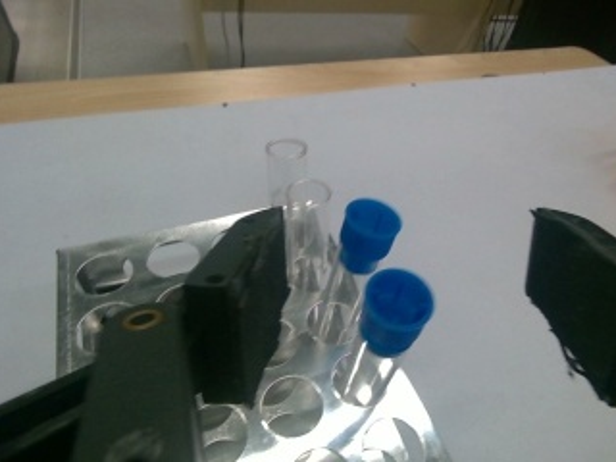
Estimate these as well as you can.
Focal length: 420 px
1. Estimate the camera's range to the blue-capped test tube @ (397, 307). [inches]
4.6
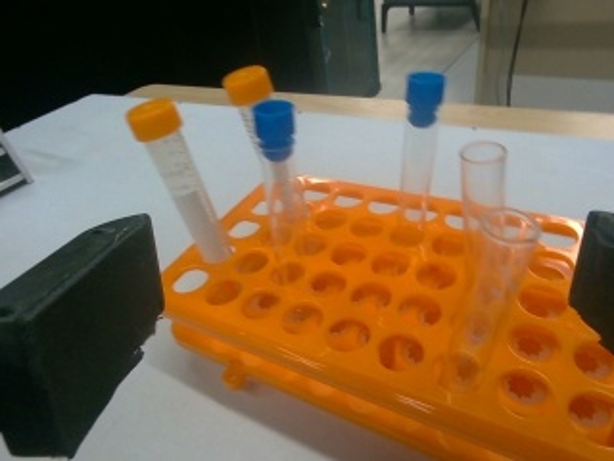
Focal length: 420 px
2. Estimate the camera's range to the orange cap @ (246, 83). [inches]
7.3
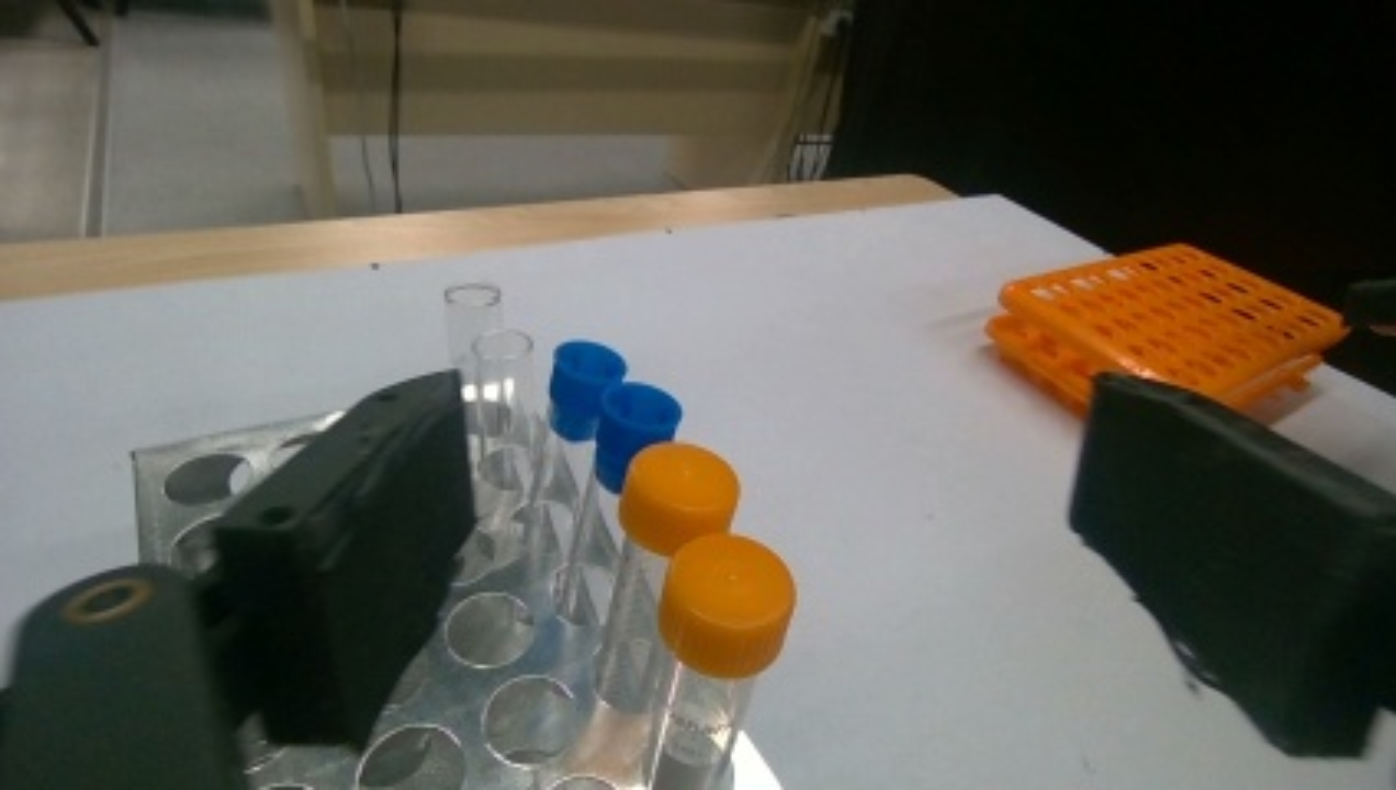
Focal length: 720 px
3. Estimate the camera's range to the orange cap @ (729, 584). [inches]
4.2
